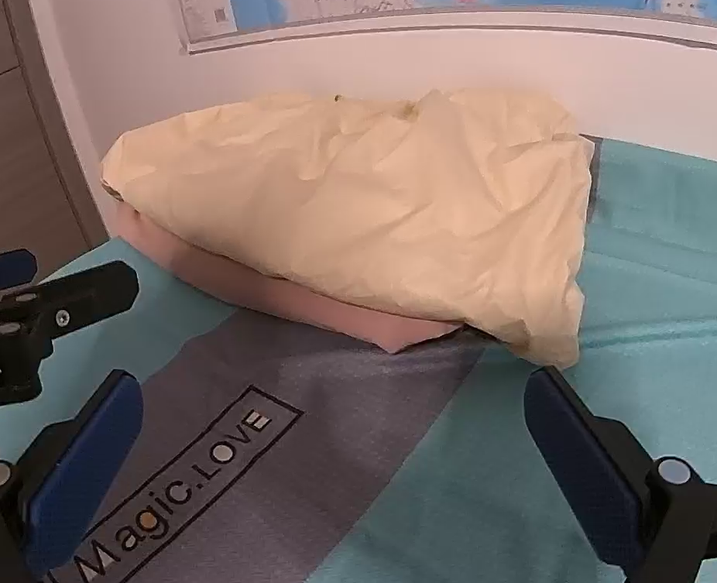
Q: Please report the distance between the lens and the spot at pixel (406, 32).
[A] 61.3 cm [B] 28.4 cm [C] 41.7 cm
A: [C]
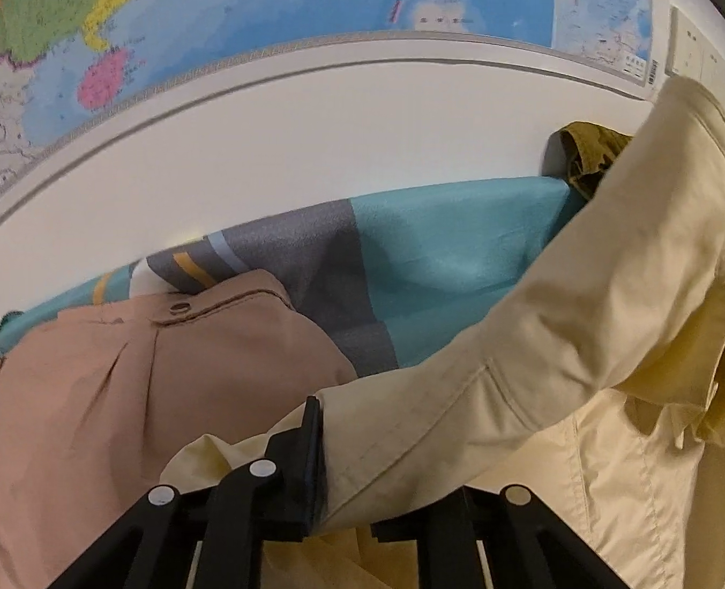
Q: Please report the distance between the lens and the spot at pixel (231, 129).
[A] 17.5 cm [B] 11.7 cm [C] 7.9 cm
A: [A]
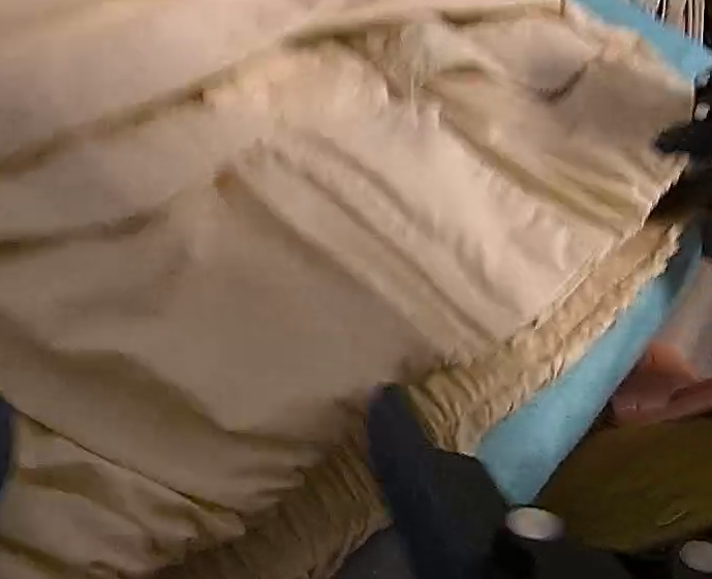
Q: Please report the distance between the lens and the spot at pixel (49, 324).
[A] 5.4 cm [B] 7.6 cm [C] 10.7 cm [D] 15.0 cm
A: [D]
